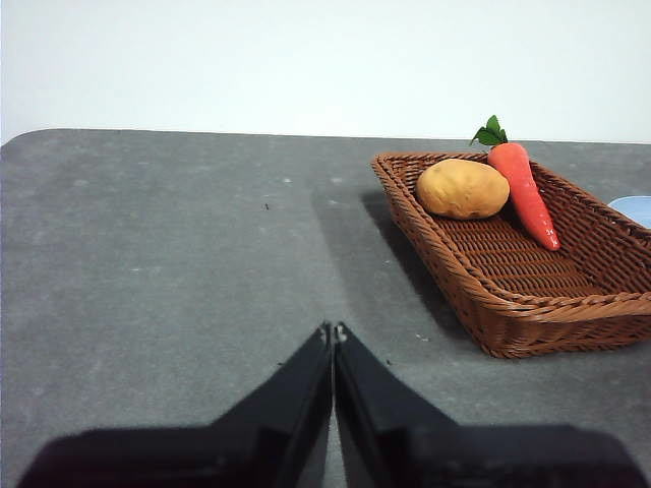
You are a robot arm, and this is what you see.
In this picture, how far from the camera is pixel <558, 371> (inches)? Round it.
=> 13
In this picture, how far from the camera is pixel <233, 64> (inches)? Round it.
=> 27
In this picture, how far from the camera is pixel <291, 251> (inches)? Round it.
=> 17
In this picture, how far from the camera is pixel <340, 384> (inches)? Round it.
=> 4
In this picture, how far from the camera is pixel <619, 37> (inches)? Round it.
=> 30
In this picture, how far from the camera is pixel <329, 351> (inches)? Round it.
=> 4
